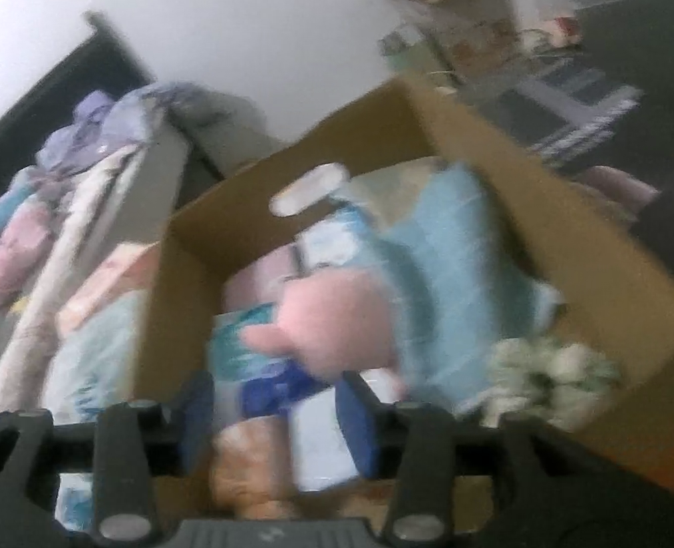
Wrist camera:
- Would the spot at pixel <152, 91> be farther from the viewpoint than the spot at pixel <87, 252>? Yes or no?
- yes
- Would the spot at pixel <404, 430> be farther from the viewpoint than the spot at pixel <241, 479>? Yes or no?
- no
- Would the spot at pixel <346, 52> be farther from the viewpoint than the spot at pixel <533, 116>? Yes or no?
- yes
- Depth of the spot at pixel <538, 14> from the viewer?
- The camera is 132.3 centimetres from the spot at pixel <538, 14>.
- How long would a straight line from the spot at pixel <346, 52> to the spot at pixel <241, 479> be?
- Around 190.2 centimetres.
